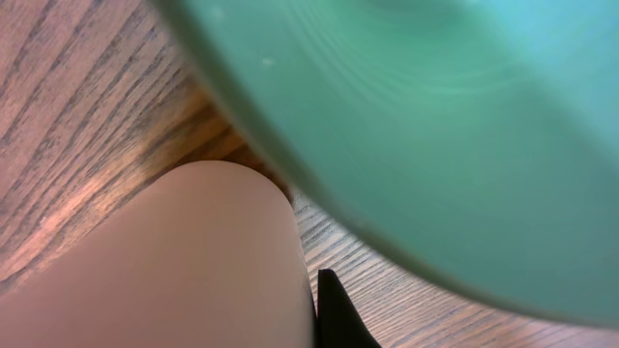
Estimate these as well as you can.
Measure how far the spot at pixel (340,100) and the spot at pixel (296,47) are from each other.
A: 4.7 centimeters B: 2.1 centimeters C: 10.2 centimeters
B
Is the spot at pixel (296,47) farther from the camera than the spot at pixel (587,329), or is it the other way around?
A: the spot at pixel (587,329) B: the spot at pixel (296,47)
A
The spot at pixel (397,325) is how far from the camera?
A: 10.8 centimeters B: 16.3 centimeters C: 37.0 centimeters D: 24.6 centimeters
B
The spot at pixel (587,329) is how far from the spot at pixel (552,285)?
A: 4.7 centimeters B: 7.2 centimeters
A
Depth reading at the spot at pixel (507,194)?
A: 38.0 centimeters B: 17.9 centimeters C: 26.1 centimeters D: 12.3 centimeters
D
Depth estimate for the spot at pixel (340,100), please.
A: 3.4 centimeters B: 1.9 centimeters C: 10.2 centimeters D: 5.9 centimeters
C
